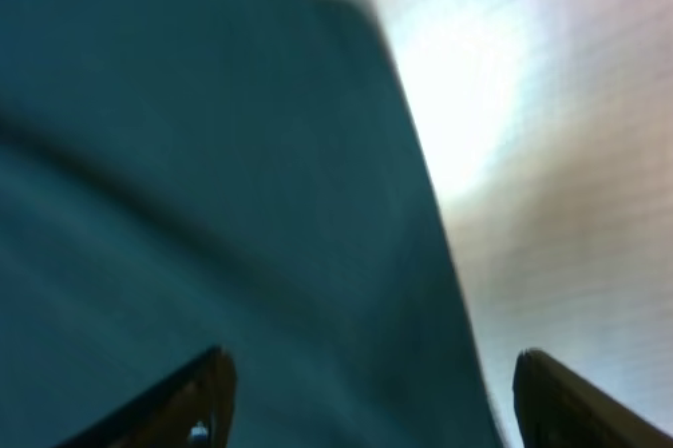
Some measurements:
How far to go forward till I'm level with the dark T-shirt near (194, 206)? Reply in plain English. Counting only the direction the gripper points, the dark T-shirt is ahead of the jaw tips by 5.0 inches.
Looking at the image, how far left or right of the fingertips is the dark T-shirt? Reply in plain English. The lateral shift required before the jaws line up with the dark T-shirt is 3.6 inches left.
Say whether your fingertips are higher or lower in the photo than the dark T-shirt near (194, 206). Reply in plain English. The fingertips are lower in the photo.
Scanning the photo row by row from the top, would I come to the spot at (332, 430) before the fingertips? No.
